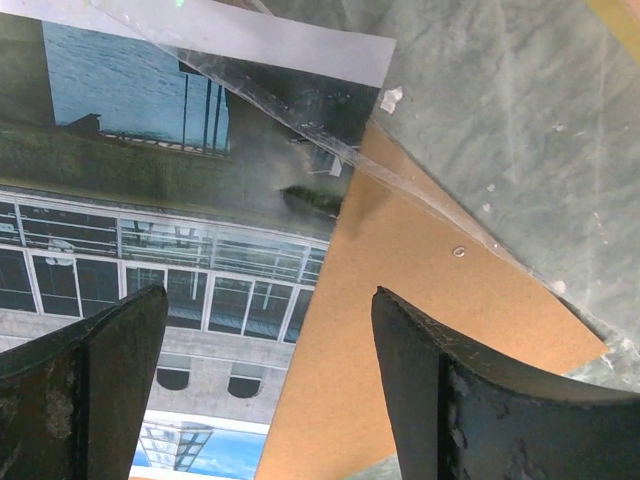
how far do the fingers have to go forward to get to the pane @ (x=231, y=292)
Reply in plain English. Looks like 0.8 inches.
